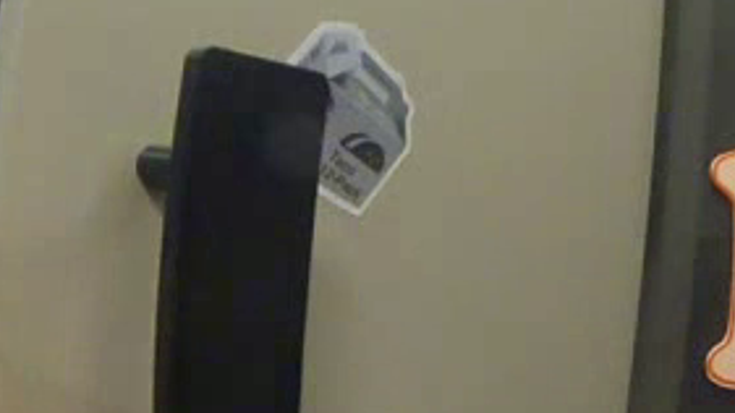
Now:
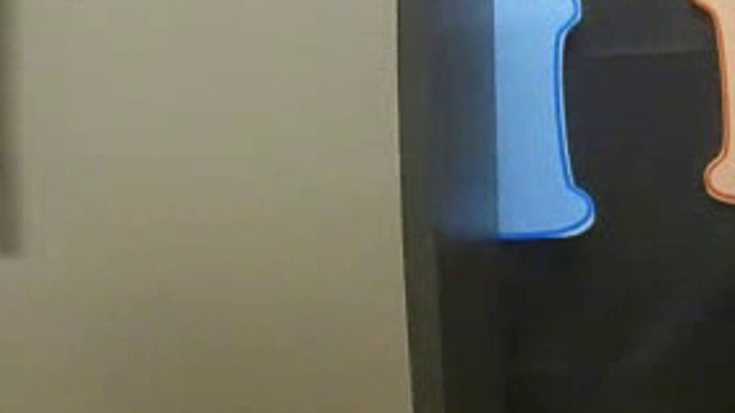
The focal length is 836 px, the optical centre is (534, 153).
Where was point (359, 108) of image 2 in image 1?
[595, 391]
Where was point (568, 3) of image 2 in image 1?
hidden
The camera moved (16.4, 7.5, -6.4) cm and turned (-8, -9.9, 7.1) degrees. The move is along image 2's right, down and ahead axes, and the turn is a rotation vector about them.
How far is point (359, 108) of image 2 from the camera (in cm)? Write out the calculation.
Match in image 1: (595, 391)
Lens distortion: too large to triangulate
Depth ≈ 36.9 cm
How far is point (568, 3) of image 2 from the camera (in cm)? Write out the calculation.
Match in image 1: hidden, so can't triangulate
Depth ≈ 86.3 cm
